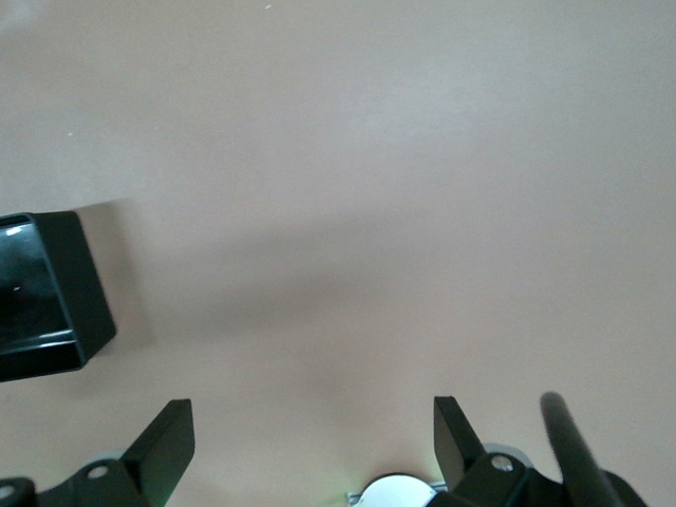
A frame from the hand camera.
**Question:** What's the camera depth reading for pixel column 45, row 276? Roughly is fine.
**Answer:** Roughly 0.65 m.

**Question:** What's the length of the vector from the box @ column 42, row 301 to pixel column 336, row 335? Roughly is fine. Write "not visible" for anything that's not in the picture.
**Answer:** Roughly 0.48 m.

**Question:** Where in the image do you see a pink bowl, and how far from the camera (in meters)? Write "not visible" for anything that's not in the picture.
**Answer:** not visible

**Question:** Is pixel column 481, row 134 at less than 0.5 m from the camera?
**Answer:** No.

